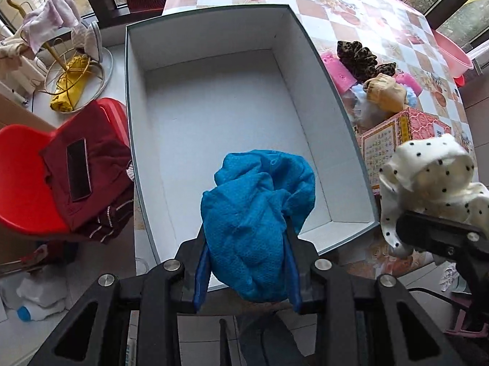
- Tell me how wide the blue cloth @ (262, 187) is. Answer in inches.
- Around 1.5 inches.
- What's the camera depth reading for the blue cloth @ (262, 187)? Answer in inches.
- Around 4.0 inches.
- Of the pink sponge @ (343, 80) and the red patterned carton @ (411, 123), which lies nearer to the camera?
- The red patterned carton.
